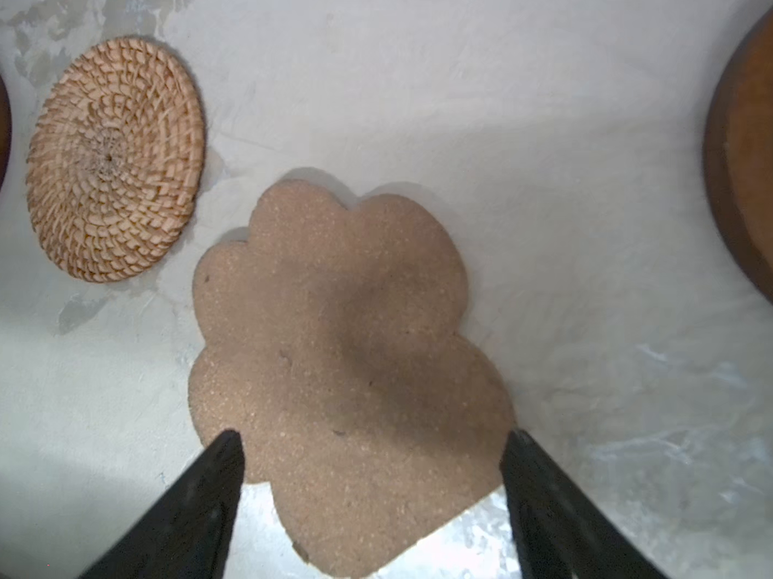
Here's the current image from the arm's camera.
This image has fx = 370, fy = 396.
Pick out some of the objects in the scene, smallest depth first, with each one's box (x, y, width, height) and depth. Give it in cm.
1. brown cork trivet: [189, 181, 325, 396], 12.9 cm
2. woven wicker coaster: [26, 38, 179, 244], 16.9 cm

